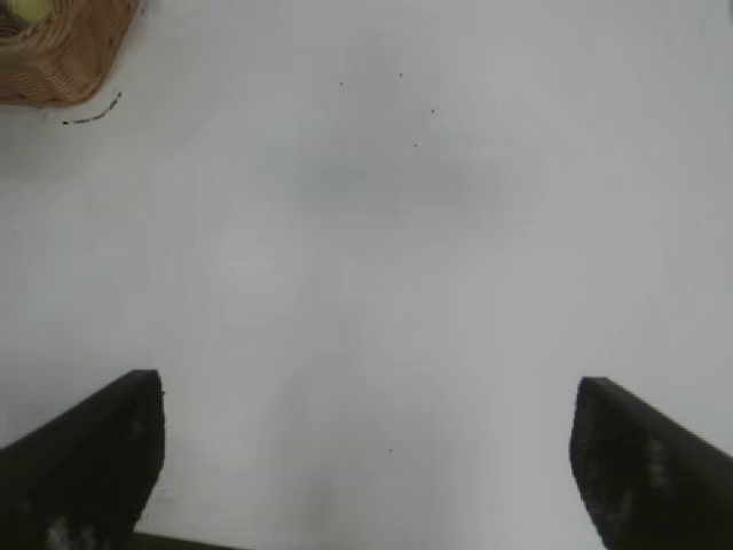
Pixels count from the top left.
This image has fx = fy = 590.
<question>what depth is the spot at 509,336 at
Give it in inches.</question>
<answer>14.0</answer>
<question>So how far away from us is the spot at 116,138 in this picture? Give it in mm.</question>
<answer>428</answer>
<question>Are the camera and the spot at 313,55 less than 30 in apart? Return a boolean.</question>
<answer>True</answer>
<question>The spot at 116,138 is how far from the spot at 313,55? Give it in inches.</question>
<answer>6.4</answer>
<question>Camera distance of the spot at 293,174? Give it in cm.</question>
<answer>41.3</answer>
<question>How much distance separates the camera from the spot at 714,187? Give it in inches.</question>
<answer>16.0</answer>
